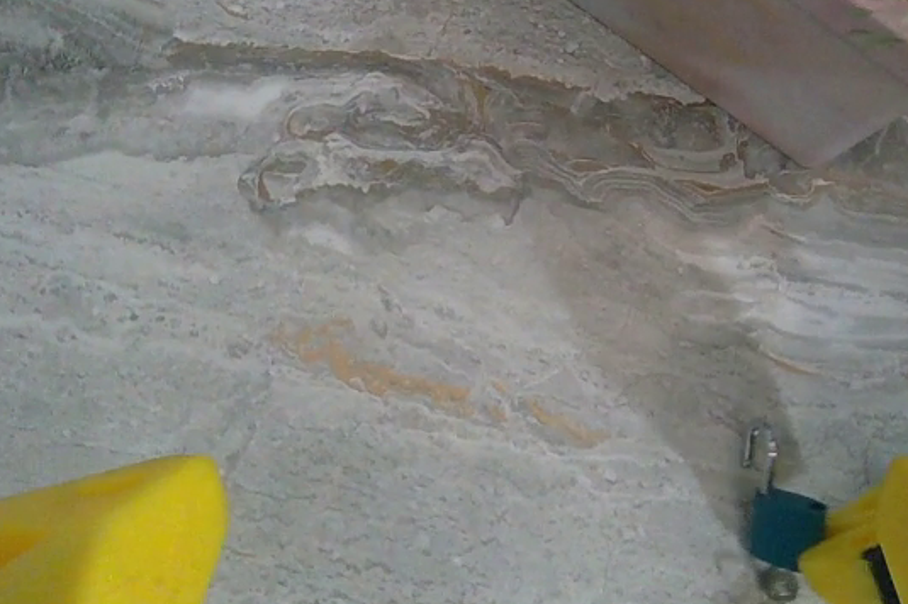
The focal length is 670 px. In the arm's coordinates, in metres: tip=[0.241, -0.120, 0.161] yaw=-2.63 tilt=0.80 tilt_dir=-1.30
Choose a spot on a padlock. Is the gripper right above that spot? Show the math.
Padlock: pixel (788, 523)
Going straight down, the gripper lands at: (449, 478)
Gap right in the image: about 0.118 m
Gap up in the image: about -0.016 m
Image right, in the arm's axes = (cos(yaw), sin(yaw)) = (cos(-2.63), sin(-2.63)) = (-0.872, -0.490)
Image up, in the arm's axes = (-sin(yaw), cos(yaw)) = (0.490, -0.872)
Move = gap right * image right + gap up * image up = 0.118 * (-0.872, -0.490) + (-0.016) * (0.490, -0.872) = (-0.111, -0.044) m
New position = tip + move = (0.241, -0.120) + (-0.111, -0.044) = (0.130, -0.164) m
Distance to move = sqrt((-0.111)^2 + (-0.044)^2) = 0.119 m
Lined up (within 0.02 m)? 0.119 >= 0.02, so no
